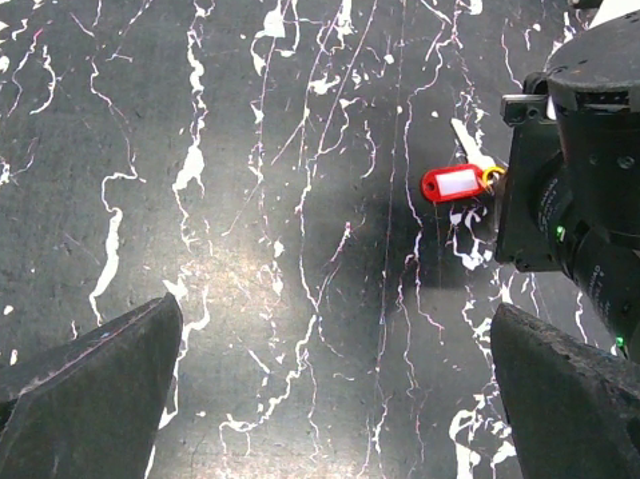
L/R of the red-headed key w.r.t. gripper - right
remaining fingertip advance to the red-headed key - 0.180 m
